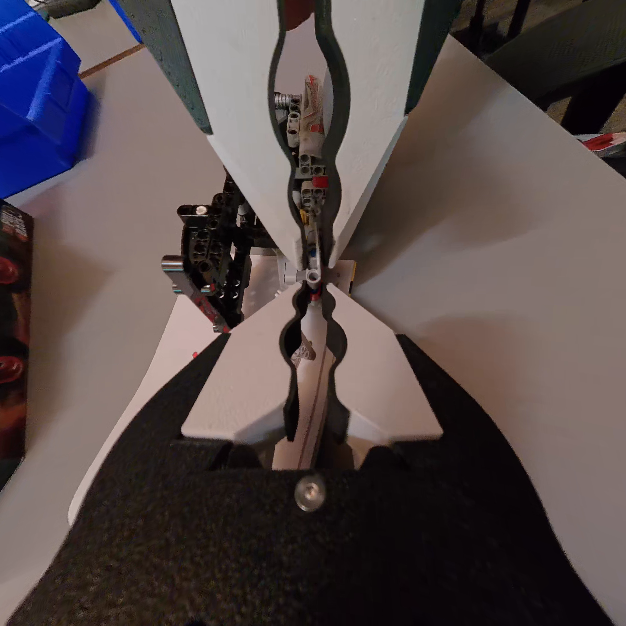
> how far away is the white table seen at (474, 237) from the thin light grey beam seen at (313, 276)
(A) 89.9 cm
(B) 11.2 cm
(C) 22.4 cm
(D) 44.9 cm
(B) 11.2 cm
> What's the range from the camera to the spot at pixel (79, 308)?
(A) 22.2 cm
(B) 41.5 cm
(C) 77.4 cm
(A) 22.2 cm
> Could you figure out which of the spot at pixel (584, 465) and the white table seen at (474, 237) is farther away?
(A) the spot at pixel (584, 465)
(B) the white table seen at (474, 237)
(B) the white table seen at (474, 237)
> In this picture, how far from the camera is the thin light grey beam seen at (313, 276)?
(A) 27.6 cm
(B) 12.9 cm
(B) 12.9 cm
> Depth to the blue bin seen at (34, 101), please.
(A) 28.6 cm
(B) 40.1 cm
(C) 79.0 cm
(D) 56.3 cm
(A) 28.6 cm
